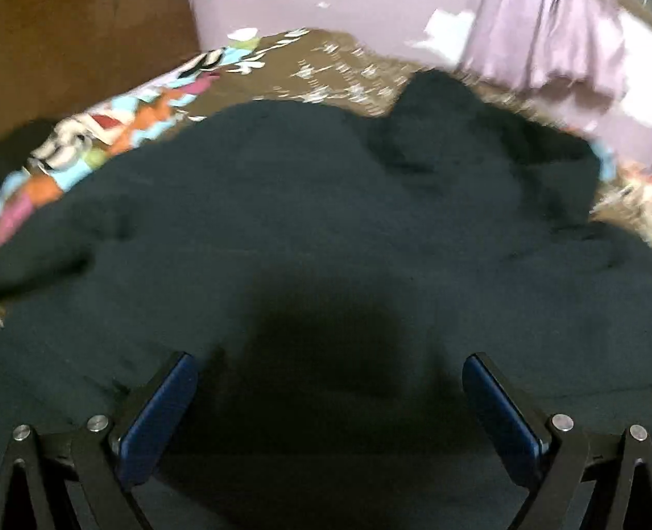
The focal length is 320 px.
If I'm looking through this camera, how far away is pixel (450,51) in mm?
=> approx. 714 mm
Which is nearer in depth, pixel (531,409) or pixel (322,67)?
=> pixel (531,409)
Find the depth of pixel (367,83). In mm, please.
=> approx. 541 mm
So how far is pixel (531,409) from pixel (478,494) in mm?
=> approx. 65 mm
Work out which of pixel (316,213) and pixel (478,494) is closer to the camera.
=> pixel (478,494)
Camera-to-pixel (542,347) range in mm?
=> approx. 172 mm
